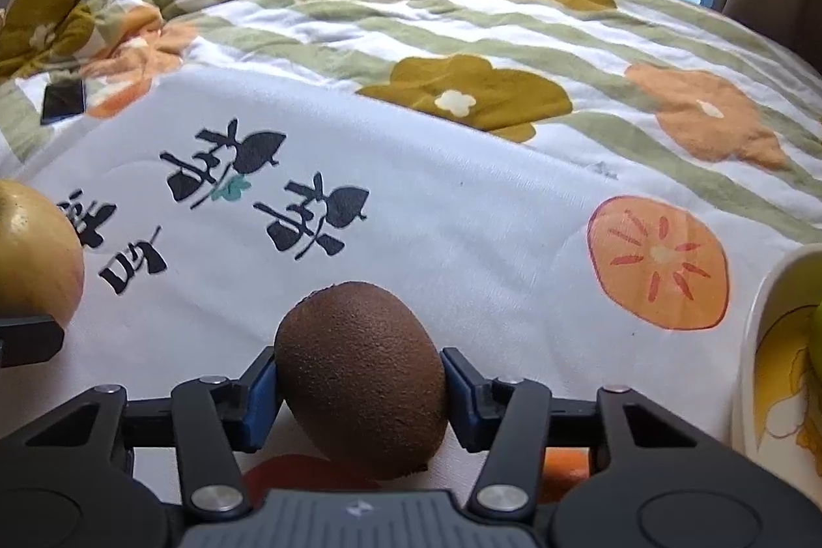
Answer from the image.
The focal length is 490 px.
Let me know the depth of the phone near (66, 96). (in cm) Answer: Close to 71.3 centimetres.
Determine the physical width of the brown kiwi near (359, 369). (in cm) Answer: I'd say 4.1 centimetres.
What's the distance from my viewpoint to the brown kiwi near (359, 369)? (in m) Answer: 0.116 metres, roughly.
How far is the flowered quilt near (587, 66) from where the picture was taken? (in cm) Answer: Estimated at 65.2 centimetres.
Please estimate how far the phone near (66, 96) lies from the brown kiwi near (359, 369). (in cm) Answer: My estimate is 83.6 centimetres.
